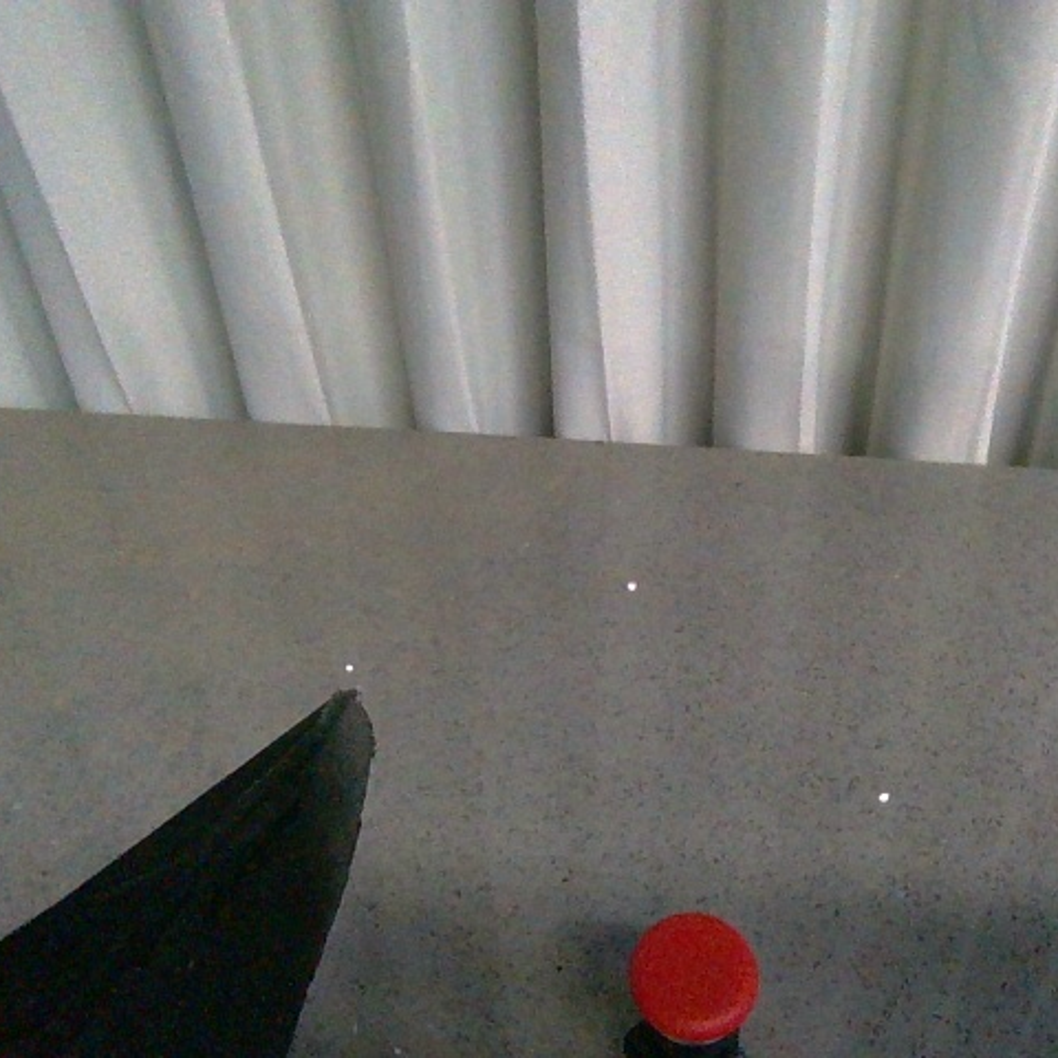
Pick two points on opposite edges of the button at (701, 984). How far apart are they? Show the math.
Physical span ≈ 3.7 cm
Opposite edges: (629, 984), (759, 984)
Apparent span = 759 − 629 = 130 px
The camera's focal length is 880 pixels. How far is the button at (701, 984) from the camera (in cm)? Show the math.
Depth = focal length × physical span ÷ apparent span = 880 × 3.7 ÷ 130 = 25.0 cm
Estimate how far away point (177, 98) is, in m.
0.610
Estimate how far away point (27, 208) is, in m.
0.681
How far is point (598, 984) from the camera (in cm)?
32.4
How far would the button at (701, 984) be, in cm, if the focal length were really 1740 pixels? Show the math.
Depth = focal length × physical span ÷ apparent span = 1740 × 3.7 ÷ 130 = 49.5 cm
